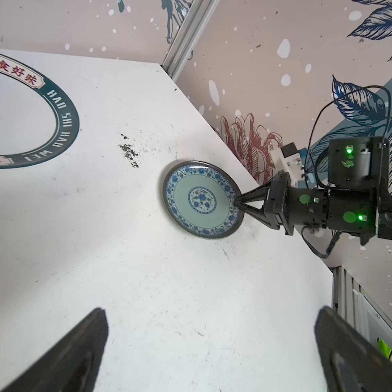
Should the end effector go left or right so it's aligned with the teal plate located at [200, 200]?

Compared with the jaws, the teal plate located at [200, 200] is off to the left.

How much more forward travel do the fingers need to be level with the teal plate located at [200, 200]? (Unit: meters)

The remaining forward travel before the fingers are even with the teal plate located at [200, 200] is 0.296 m.

